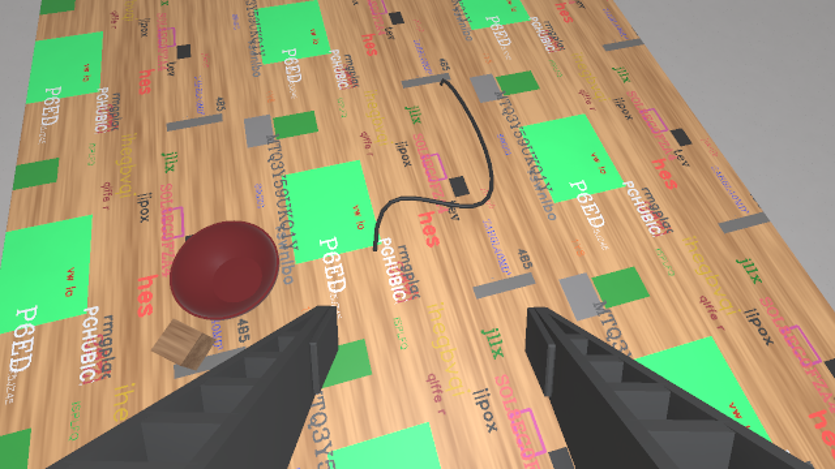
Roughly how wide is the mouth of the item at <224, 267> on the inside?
9.0 cm
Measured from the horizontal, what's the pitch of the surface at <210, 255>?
45 deg
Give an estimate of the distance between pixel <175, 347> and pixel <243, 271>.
8.6 cm
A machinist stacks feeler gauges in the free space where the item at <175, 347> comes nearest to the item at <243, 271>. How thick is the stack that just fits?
0.9 cm
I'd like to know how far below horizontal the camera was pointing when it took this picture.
64 deg
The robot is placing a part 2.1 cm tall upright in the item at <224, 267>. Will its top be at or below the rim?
yes
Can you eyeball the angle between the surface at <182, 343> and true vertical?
90 deg
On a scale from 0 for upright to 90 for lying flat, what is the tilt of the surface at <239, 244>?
45 deg
